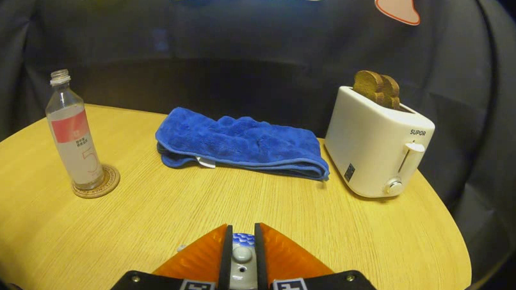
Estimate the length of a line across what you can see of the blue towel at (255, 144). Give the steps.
Real size: about 32.4 cm
Edge pixels: (155, 135), (319, 150)
Size in pixels = sqrt((319 - 155)^2 + (150 - 135)^2) = 165 px
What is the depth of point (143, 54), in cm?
46.3
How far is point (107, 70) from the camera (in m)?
0.495
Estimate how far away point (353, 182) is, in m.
0.300
